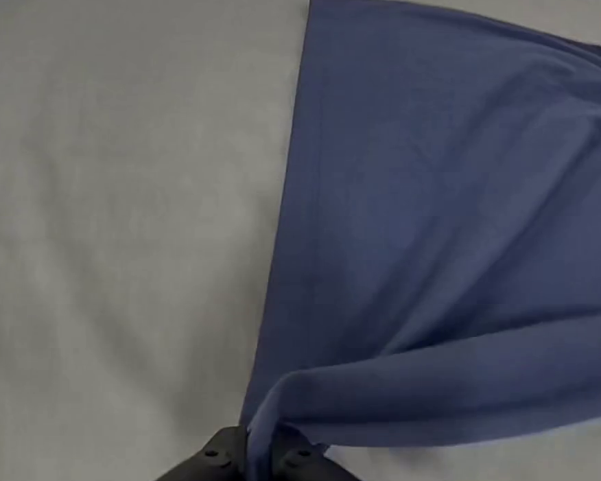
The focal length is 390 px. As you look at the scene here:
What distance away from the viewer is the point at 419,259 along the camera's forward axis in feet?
0.638

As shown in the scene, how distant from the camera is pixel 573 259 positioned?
200 millimetres

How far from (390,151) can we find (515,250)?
97mm

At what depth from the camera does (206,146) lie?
0.245 metres

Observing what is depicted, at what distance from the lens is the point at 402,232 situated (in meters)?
0.203

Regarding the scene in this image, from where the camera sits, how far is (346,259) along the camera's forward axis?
0.193 meters

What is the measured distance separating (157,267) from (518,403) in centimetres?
19.4

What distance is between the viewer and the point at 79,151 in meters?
0.248

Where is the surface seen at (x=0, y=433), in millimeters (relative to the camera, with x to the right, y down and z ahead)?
(-151, 98, 142)

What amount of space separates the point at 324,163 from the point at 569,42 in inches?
15.44

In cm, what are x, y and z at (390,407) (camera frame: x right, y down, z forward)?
(3.8, 6.8, 14.9)

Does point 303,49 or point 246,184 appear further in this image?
point 303,49

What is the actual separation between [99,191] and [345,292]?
0.165 meters

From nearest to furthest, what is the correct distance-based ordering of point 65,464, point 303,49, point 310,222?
point 65,464
point 310,222
point 303,49

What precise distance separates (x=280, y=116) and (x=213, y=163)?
2.39 inches

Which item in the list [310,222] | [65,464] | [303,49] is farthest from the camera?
[303,49]

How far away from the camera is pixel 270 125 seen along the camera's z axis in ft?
0.838

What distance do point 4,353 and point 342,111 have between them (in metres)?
0.263

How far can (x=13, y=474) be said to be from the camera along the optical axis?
0.432 ft

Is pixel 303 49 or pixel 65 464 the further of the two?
pixel 303 49

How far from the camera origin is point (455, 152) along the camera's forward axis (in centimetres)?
23.9

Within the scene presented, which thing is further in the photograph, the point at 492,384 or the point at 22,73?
the point at 22,73

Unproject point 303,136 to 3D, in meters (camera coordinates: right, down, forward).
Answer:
(0.003, -0.068, 0.249)
